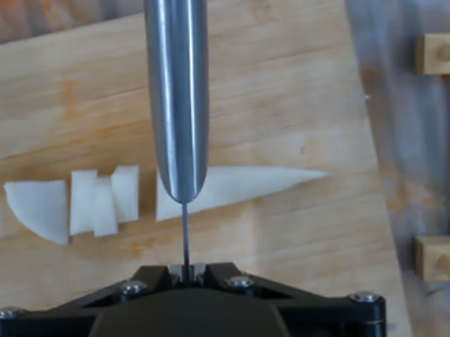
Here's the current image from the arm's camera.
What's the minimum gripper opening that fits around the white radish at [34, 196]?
2.7 cm.
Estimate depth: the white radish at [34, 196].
32.4 cm.
